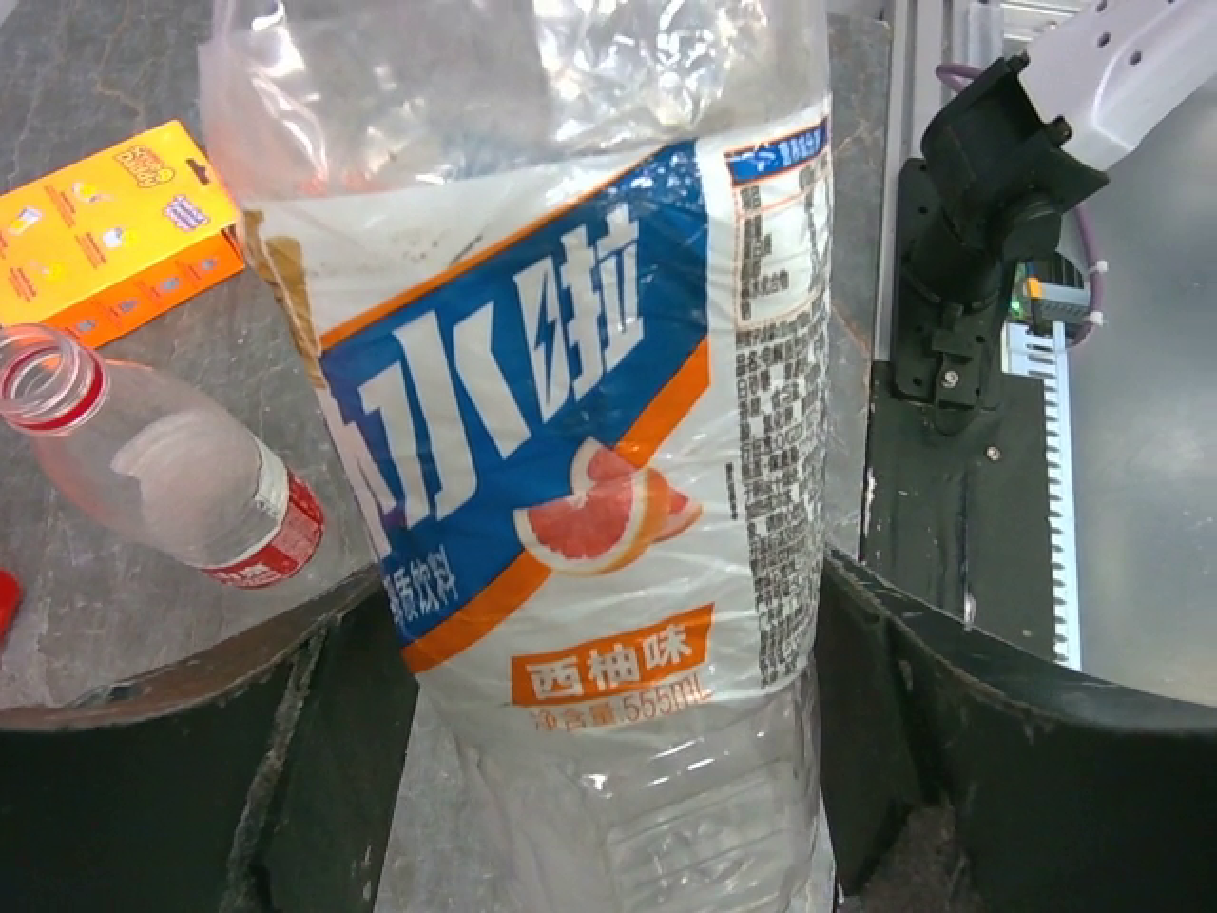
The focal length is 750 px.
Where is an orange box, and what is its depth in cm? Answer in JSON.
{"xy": [124, 233], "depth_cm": 46.3}
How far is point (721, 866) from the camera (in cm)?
11.0
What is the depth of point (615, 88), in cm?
6.9
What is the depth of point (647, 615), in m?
0.088
